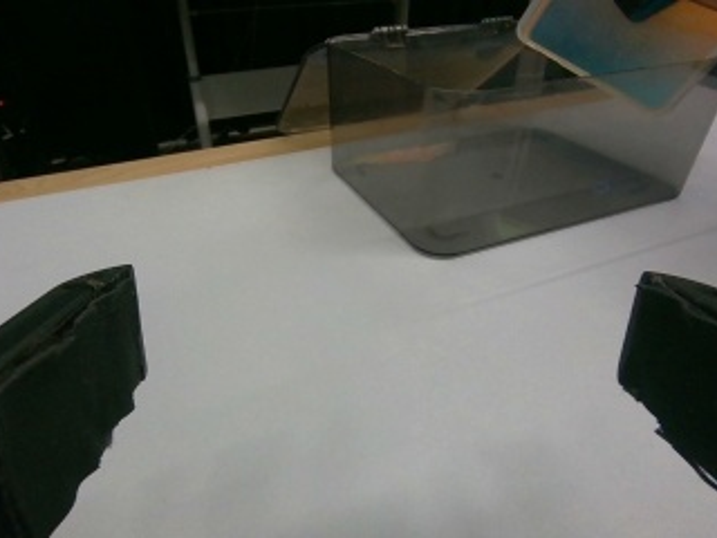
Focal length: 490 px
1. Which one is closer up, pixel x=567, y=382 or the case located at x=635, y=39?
Pixel x=567, y=382
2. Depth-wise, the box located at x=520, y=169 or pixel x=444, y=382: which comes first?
Pixel x=444, y=382
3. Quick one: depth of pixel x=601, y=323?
0.252 m
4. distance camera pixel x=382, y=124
0.303 m
